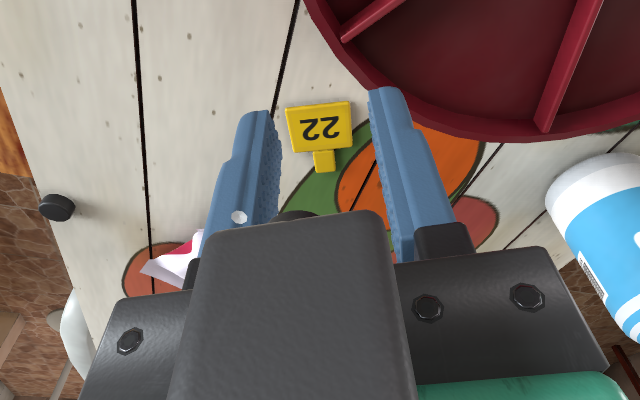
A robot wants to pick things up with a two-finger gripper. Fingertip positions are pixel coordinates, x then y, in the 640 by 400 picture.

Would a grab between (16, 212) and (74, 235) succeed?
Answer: No

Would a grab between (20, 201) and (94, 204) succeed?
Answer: Yes

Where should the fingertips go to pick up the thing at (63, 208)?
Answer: [[27, 191], [87, 217]]

